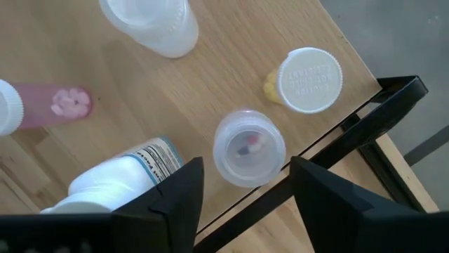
To reach the blue-banded supplement label @ (156,154), does the white ribbed cap @ (11,105) need to go left or right, judging by the image?
Right.
Ignoring horizontal offset, is the white ribbed cap @ (11,105) down or up from the blue-banded supplement label @ (156,154) in the frame?
Up.
